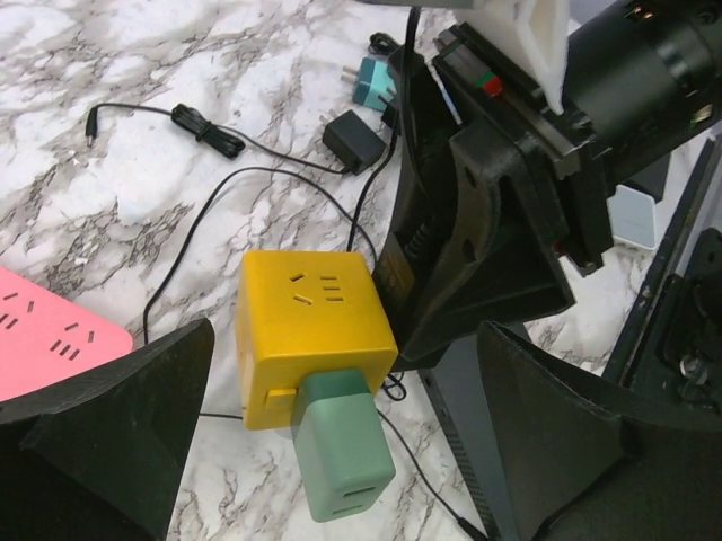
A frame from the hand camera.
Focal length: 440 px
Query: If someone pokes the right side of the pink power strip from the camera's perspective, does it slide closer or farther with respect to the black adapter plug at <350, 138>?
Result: farther
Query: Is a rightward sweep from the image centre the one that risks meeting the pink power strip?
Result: no
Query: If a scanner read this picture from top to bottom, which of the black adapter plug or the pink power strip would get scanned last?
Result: the pink power strip
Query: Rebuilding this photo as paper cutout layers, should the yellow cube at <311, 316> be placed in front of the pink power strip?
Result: yes
